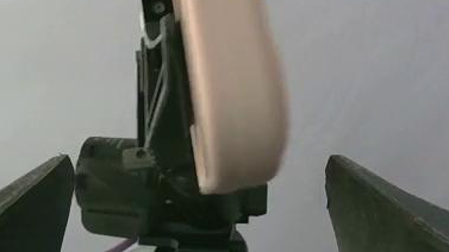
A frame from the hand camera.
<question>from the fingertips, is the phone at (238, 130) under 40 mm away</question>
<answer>No.</answer>
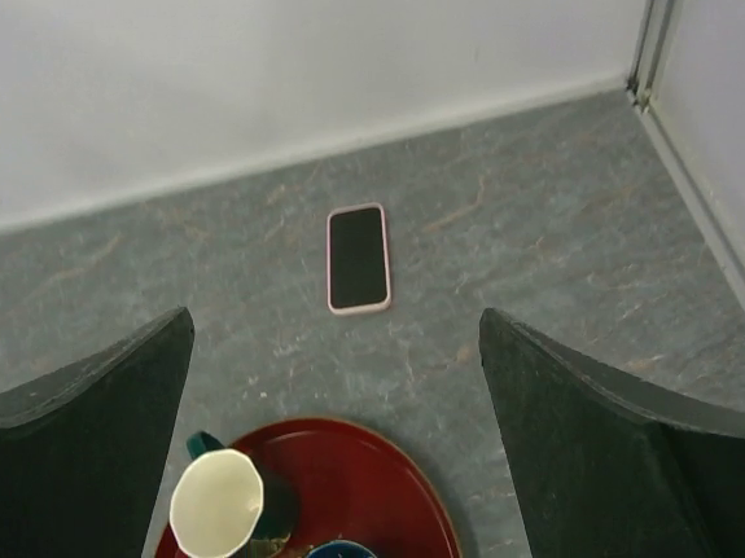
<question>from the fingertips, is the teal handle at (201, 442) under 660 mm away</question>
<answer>Yes.</answer>
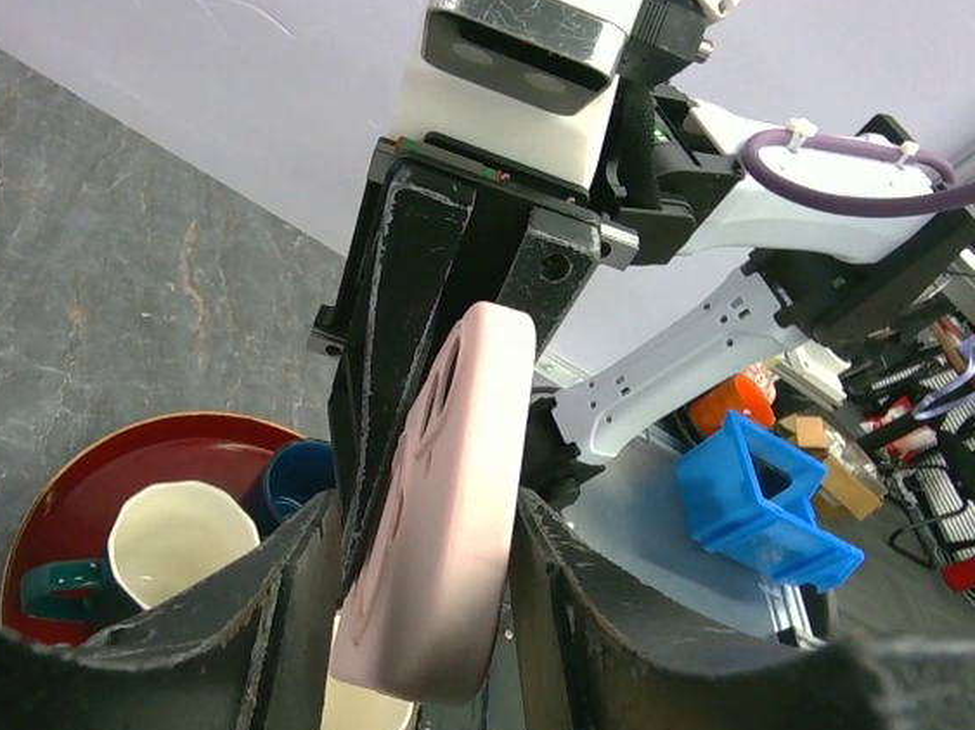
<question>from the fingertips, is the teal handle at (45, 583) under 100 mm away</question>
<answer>No.</answer>
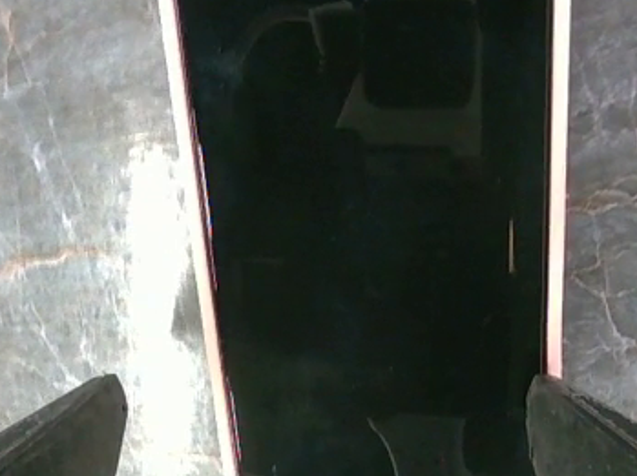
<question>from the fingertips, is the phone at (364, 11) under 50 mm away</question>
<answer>No.</answer>
